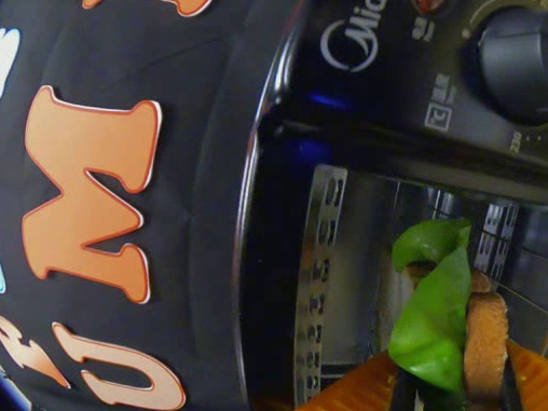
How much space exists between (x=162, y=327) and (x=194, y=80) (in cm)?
45.4

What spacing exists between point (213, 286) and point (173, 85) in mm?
349

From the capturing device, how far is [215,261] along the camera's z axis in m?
0.56

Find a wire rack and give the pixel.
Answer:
(539, 276)

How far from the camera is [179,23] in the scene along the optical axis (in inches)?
18.41

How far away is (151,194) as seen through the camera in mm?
529

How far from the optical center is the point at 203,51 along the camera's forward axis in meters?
0.48

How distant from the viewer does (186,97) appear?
1.627 ft

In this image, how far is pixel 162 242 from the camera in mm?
548

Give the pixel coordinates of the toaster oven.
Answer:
[437,93]

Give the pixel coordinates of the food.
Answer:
[453,330]

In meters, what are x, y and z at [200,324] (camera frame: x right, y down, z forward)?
(-0.150, 0.225, 0.587)

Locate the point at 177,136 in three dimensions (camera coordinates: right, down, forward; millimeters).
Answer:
(-153, -110, 509)

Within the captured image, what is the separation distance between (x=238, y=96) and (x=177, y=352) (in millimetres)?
506

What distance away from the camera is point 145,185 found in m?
0.53

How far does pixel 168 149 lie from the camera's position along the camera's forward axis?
513 mm
